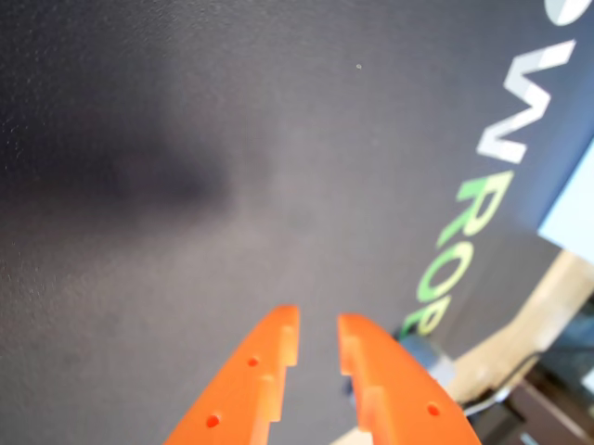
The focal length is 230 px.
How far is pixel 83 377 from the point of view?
17.1 cm

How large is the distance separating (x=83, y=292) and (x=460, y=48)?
1.128 ft

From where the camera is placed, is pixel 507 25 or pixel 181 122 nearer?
pixel 181 122

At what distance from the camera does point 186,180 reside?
144 millimetres

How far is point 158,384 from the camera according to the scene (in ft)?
0.68

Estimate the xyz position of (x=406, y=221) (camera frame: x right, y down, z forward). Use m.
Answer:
(0.133, -0.001, 0.263)

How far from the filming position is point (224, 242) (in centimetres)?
17.3

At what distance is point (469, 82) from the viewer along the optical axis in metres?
0.21

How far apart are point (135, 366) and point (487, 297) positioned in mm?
622

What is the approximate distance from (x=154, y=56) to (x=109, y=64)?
0.069 feet

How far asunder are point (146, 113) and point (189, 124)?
0.071 ft

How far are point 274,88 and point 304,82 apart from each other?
22 mm

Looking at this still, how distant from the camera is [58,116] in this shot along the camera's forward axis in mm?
107

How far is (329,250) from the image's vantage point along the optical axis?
22.8 cm

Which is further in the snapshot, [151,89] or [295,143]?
[295,143]

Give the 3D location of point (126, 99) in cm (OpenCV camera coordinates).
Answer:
(-8.3, -6.3, 11.5)

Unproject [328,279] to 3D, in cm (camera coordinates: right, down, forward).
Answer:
(4.1, 6.2, 24.7)

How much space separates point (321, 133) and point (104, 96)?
12.9 centimetres

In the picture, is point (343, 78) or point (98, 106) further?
point (343, 78)

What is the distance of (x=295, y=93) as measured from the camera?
0.15 meters

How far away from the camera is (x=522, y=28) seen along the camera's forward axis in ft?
0.71
